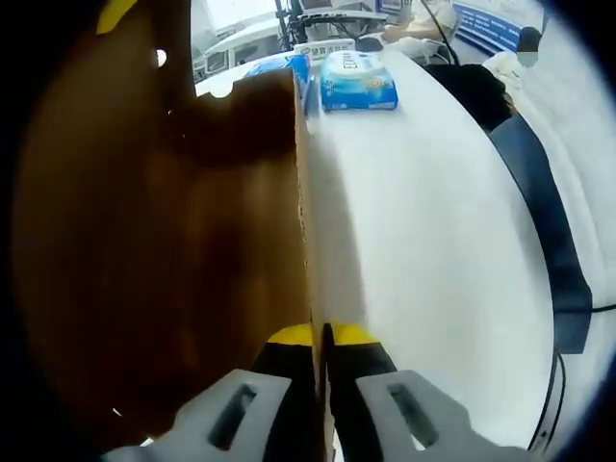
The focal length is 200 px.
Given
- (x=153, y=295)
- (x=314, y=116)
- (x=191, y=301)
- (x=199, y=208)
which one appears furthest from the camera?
(x=314, y=116)

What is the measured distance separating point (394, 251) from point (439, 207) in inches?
2.61

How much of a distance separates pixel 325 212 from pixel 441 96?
1.005 feet

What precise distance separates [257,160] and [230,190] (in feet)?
0.150

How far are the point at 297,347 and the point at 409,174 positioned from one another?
0.600ft

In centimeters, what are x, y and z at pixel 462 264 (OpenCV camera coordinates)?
(12.4, 2.7, 14.3)

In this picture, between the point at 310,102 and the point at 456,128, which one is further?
the point at 310,102

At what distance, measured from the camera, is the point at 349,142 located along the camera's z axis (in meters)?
0.211

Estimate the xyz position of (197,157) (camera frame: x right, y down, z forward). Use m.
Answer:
(-0.149, -0.092, 0.202)

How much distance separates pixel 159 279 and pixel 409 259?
22.1 centimetres

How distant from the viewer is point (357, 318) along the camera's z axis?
141 millimetres

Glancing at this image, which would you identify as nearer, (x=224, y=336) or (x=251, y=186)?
(x=224, y=336)

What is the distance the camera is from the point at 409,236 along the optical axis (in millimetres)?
160

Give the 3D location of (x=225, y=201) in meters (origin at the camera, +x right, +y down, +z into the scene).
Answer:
(-0.098, -0.033, 0.194)

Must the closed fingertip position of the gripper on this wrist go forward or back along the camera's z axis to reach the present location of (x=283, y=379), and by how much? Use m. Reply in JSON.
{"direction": "back", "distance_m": 0.068}

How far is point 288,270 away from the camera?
160 millimetres

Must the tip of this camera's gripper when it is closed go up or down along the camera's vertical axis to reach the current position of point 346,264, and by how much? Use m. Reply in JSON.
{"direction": "up", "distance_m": 0.026}

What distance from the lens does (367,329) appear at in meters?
0.137

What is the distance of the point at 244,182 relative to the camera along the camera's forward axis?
0.660 ft

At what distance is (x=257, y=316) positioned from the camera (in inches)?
5.86

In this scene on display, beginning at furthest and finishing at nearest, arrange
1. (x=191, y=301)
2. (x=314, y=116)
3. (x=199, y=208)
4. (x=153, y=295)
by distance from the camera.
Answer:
(x=314, y=116) > (x=199, y=208) > (x=191, y=301) > (x=153, y=295)

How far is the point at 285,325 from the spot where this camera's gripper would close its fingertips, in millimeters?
38

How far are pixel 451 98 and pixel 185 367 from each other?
52.5cm

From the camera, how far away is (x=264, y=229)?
0.177 m

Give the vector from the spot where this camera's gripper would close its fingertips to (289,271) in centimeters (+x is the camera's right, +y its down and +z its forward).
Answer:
(-2.2, -1.9, 3.6)

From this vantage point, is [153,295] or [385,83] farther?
[385,83]

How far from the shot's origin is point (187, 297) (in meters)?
0.157
